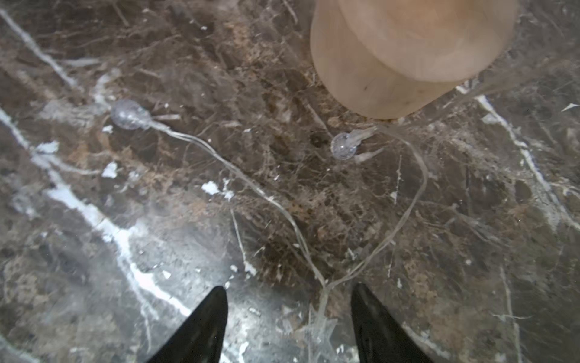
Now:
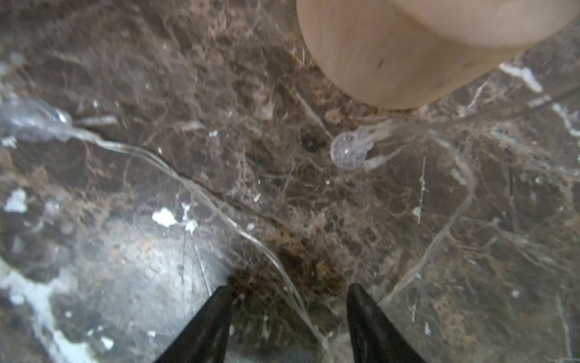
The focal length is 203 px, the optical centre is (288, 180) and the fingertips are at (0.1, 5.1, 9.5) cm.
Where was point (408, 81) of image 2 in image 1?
[385, 100]
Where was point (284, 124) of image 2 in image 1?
[298, 125]
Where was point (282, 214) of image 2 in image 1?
[294, 191]
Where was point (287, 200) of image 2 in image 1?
[298, 181]
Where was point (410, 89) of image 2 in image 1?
[387, 105]
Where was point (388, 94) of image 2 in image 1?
[372, 108]
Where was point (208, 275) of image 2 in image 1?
[239, 231]
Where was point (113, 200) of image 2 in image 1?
[175, 173]
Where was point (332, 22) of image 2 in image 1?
[334, 58]
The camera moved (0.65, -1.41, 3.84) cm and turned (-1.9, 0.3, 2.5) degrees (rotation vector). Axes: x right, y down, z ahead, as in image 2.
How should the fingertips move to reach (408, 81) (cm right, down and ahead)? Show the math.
Match in image 1: (385, 100)
Lens distortion: small
Corrected for the turn = (385, 100) rotated by (1.9, -0.3, -2.5) degrees = (381, 88)
Parallax in x = 381 - 408 = -27 px
Pixels from centre = 381 - 288 = 93 px
Depth = (focal length * move right - pixels from centre * move ahead) / parallax = (203 * 0.65 - 93 * 3.84) / (-27) = (131.95 - 357.12) / (-27) = -225.17 / (-27) = 8.3 cm
Right of the camera: about 4.9 cm
Down from the camera: about -3.8 cm
Offset = (right, down, depth) - fingertips = (4.9, -3.8, 8.3) - (0.1, 5.1, 9.5) = (4.8, -8.9, -1.2) cm
Is that point where the fingertips would close? no
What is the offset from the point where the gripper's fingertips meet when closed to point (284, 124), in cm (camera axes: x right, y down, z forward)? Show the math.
Match in image 1: (298, 125)
Lens distortion: small
Corrected for the turn = (298, 125) rotated by (1.9, -0.3, -2.5) degrees = (294, 117)
Parallax in x = 294 - 284 = 10 px
Pixels from centre = 294 - 288 = 6 px
Depth = (focal length * move right - pixels from centre * move ahead) / parallax = (203 * 0.65 - 6 * 3.84) / 10 = (131.95 - 23.04) / 10 = 108.91 / 10 = 10.9 cm
Right of the camera: about -0.2 cm
Down from the camera: about -2.8 cm
Offset = (right, down, depth) - fingertips = (-0.2, -2.8, 10.9) - (0.1, 5.1, 9.5) = (-0.3, -7.9, 1.4) cm
Is that point where the fingertips would close? no
